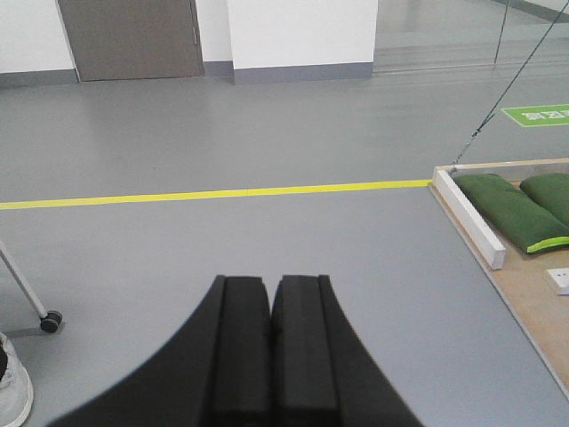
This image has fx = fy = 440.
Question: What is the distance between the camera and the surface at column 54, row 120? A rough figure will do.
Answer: 273 cm.

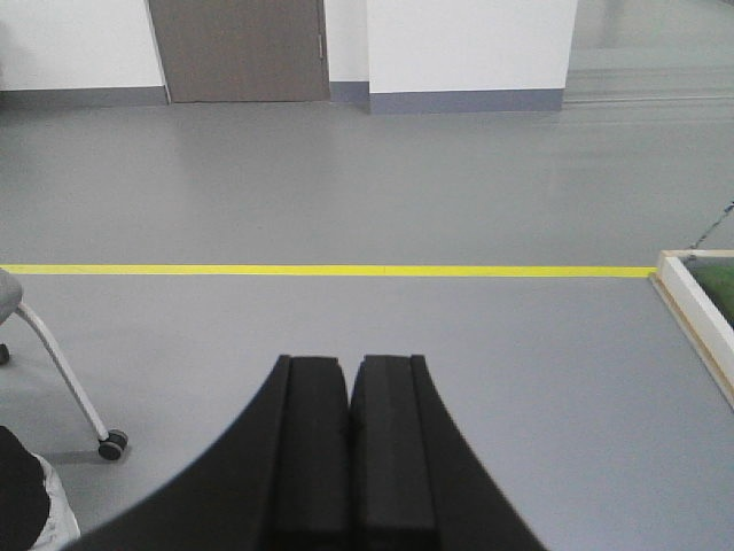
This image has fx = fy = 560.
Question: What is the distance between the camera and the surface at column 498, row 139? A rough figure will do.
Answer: 256 cm.

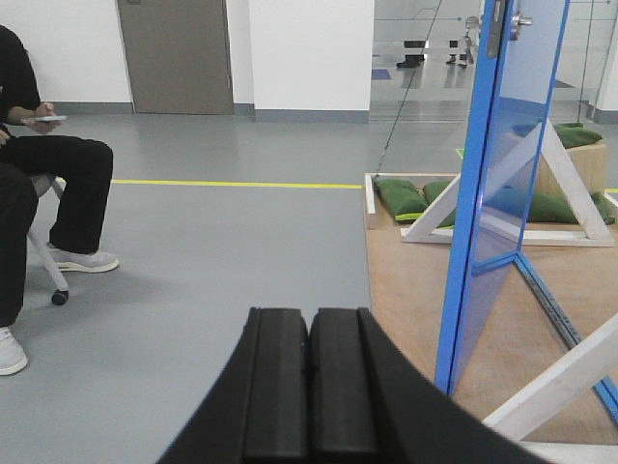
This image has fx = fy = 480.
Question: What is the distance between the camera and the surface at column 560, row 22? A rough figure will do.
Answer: 146 cm.

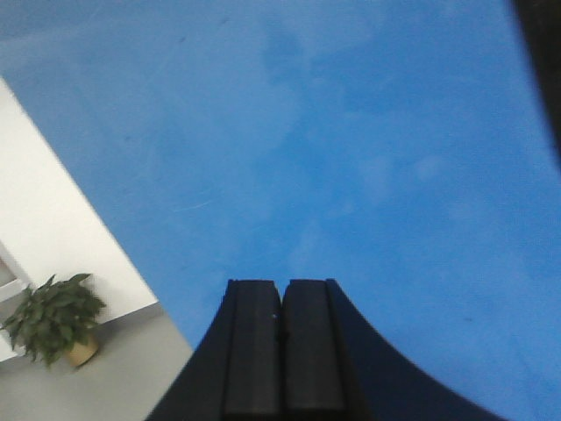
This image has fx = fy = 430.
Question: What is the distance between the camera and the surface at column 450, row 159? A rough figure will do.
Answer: 24 cm.

